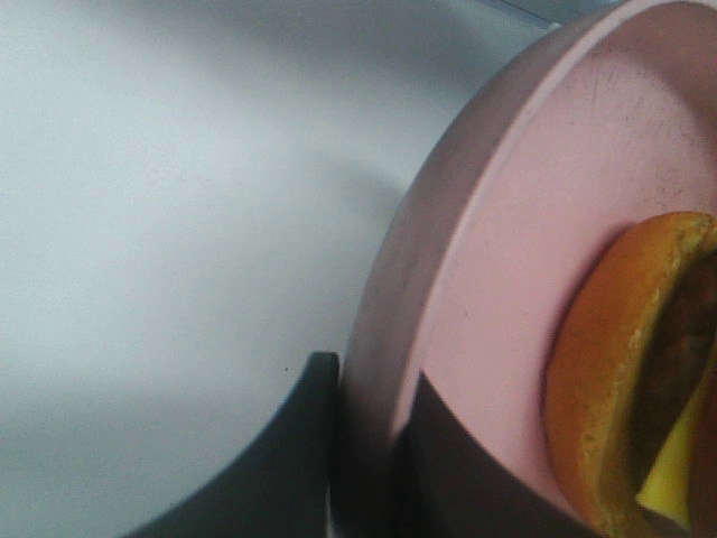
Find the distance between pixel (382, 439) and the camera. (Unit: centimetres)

8.5 centimeters

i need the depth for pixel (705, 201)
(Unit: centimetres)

17.1 centimeters

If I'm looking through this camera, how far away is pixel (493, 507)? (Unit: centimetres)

6.7 centimeters

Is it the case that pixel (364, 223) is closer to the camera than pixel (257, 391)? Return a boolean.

false

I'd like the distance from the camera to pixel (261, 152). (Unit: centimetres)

23.6 centimeters

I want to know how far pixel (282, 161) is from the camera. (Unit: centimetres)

24.4 centimeters

